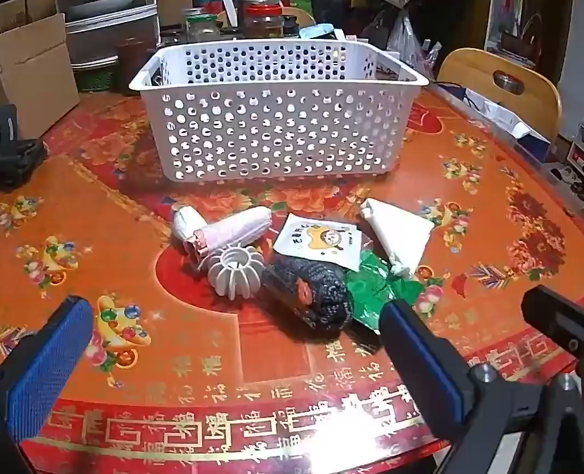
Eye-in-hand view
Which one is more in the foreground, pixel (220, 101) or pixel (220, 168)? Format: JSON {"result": "pixel (220, 101)"}
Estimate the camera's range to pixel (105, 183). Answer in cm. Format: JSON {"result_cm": 36.1}
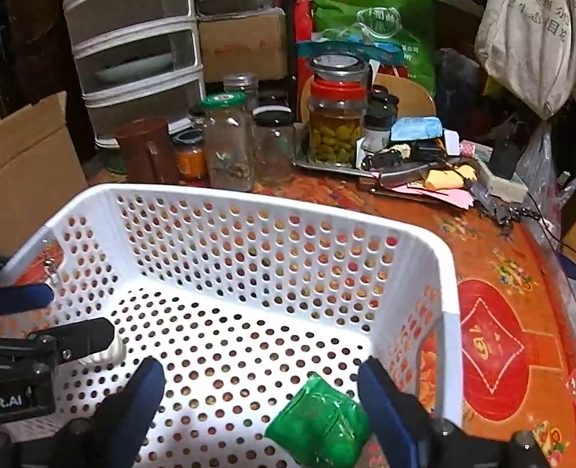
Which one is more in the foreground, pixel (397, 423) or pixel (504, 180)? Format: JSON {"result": "pixel (397, 423)"}
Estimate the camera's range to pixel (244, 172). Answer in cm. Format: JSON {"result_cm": 44.3}
